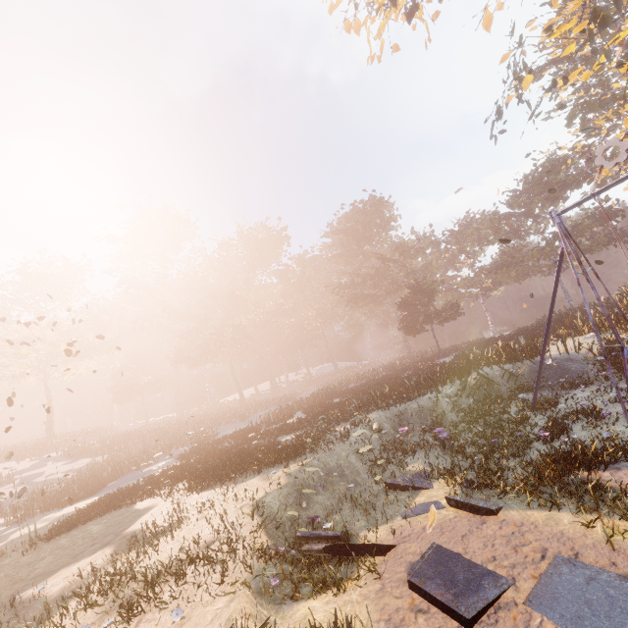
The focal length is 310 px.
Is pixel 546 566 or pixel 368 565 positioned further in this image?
pixel 368 565

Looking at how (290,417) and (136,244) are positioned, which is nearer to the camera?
(290,417)

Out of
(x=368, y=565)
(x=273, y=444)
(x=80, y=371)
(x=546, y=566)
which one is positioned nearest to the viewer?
(x=546, y=566)

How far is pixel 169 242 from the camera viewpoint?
59000mm

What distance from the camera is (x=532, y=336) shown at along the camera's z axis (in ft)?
79.7

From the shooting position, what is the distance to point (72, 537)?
12.1 m

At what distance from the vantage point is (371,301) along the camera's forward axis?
4828 centimetres

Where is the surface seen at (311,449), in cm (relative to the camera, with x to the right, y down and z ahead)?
(-9, 511, 1181)

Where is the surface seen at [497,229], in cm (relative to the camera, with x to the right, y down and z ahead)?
(2510, -1164, 4306)

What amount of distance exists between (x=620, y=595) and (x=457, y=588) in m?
2.00

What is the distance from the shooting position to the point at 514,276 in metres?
43.7

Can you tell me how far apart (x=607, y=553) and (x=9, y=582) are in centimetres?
1575

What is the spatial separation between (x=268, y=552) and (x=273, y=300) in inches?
2301

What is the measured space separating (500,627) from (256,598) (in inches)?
162

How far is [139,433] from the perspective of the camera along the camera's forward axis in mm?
41281

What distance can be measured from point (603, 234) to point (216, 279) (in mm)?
57916

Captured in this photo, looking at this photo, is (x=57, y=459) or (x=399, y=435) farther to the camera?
(x=57, y=459)

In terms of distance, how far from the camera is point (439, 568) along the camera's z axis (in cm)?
543

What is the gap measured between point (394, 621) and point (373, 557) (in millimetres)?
1518

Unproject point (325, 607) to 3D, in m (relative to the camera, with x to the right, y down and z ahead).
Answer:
(0.20, 5.15, 5.50)

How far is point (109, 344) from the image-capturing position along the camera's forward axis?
4722cm

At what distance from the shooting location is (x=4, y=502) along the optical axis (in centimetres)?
2292

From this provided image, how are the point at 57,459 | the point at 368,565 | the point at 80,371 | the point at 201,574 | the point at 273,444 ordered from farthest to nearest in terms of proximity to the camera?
the point at 80,371
the point at 57,459
the point at 273,444
the point at 201,574
the point at 368,565
